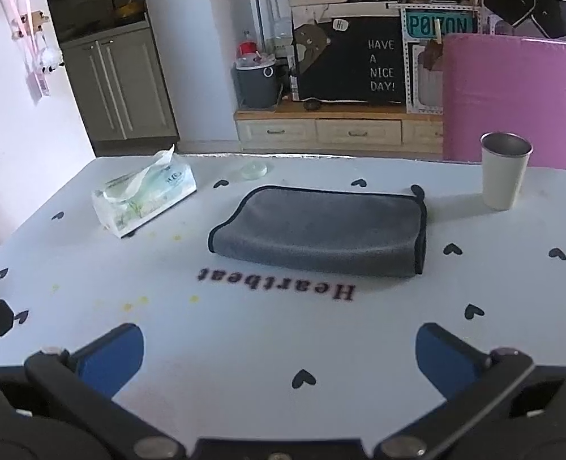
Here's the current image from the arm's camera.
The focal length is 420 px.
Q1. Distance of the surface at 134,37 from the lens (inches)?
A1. I'd estimate 92.8 inches.

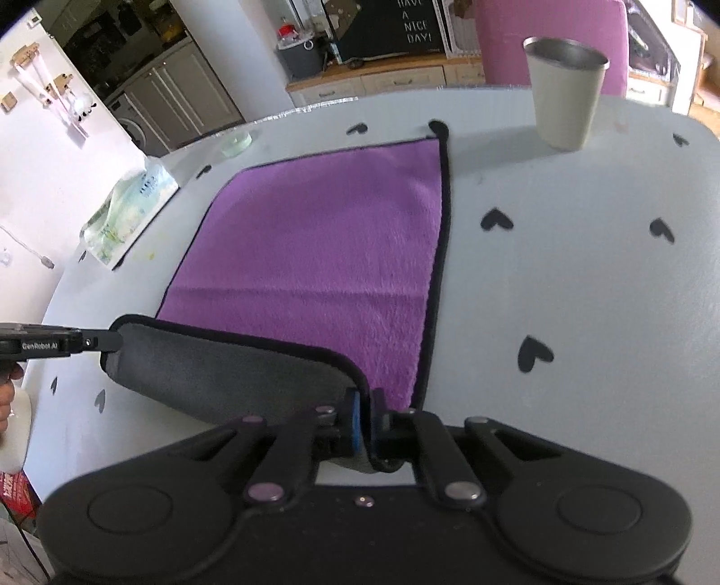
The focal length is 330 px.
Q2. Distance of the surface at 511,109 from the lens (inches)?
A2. I'd estimate 12.6 inches.

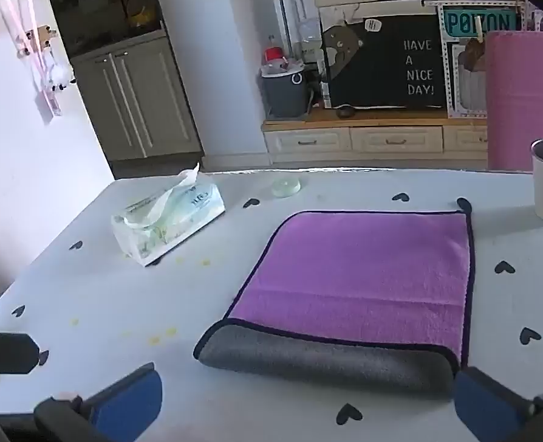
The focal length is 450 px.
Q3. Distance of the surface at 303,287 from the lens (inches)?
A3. I'd estimate 22.7 inches.

